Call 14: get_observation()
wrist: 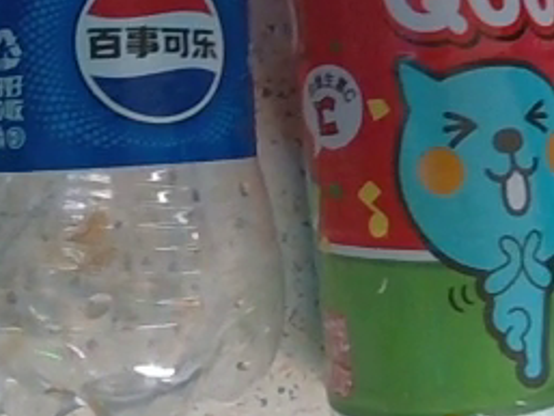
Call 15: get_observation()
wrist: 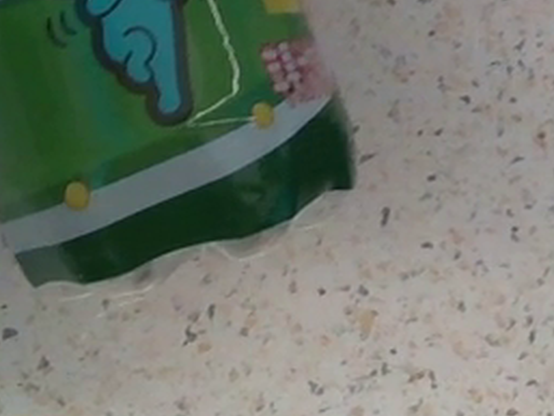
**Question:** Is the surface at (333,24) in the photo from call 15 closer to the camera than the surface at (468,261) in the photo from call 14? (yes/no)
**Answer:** no

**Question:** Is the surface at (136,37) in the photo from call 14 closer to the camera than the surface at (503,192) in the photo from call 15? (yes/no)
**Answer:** yes

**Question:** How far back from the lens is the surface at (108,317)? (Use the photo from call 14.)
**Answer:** 14.3 cm

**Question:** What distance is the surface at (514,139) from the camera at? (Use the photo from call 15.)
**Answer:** 20.9 cm

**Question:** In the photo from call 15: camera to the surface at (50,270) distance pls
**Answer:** 13.2 cm

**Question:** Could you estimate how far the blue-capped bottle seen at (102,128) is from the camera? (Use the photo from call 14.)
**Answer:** 13.5 cm

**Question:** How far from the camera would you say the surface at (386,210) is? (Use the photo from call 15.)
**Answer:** 19.9 cm

